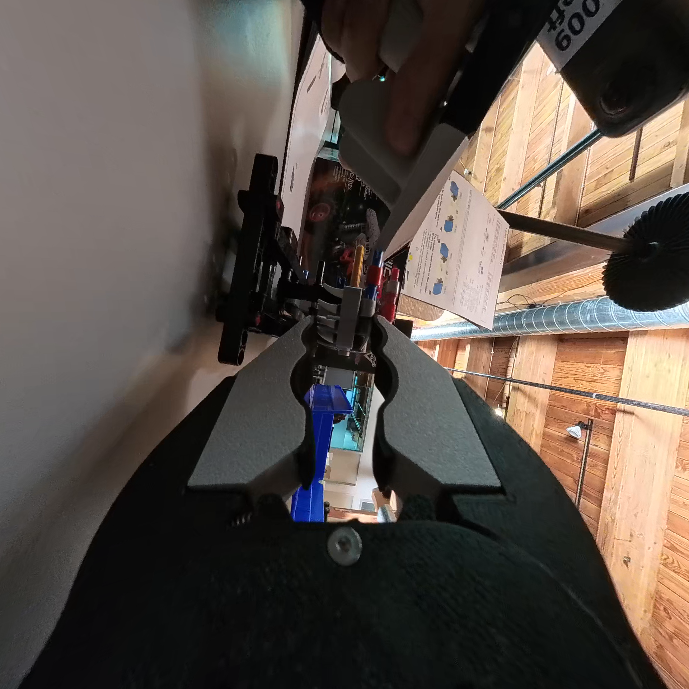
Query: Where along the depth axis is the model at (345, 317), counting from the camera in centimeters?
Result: 13.1 cm
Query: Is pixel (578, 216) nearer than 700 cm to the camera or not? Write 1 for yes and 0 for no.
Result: 1
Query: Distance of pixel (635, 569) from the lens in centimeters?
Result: 207.5 cm
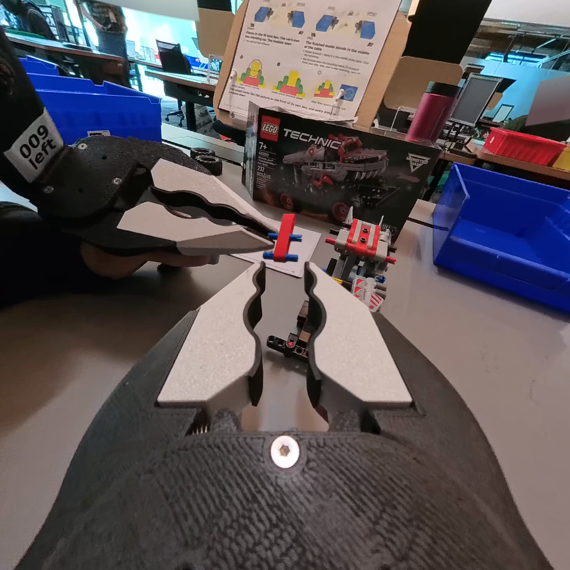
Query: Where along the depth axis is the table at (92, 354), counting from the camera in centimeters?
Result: 17.9 cm
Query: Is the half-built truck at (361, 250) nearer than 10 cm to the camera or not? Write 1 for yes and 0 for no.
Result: 0
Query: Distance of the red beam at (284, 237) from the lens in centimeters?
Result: 16.3 cm
